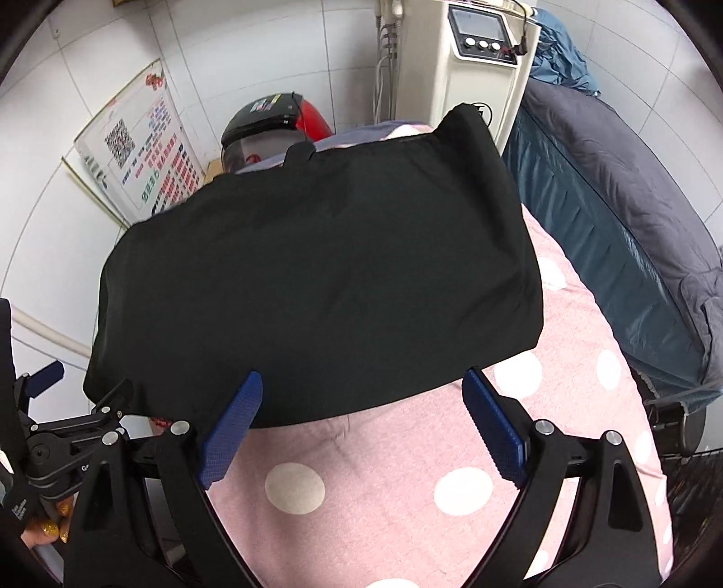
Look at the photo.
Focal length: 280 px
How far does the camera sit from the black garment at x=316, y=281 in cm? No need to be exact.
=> The camera is 26 centimeters from the black garment at x=316, y=281.
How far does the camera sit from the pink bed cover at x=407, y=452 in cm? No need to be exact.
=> The camera is 30 centimeters from the pink bed cover at x=407, y=452.
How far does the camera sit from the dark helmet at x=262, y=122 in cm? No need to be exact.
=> The camera is 98 centimeters from the dark helmet at x=262, y=122.
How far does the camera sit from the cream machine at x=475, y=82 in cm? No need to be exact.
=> The camera is 60 centimeters from the cream machine at x=475, y=82.
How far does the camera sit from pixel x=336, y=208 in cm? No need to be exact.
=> The camera is 29 centimeters from pixel x=336, y=208.
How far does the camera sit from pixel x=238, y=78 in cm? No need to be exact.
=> The camera is 95 centimeters from pixel x=238, y=78.
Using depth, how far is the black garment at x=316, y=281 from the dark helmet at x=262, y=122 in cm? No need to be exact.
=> Around 109 centimeters, point to point.
